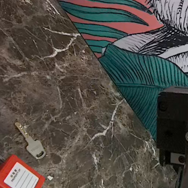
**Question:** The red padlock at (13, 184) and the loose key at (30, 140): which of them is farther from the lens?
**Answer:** The loose key.

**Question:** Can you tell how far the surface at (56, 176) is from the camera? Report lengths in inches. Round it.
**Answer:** About 15 inches.

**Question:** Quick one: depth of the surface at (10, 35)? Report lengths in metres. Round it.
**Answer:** About 0.47 metres.

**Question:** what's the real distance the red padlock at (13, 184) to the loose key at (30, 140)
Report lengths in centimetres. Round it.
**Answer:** About 8 centimetres.

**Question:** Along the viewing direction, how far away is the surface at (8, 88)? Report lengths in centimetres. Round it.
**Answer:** About 41 centimetres.

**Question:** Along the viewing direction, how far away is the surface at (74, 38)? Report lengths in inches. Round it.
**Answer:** About 24 inches.

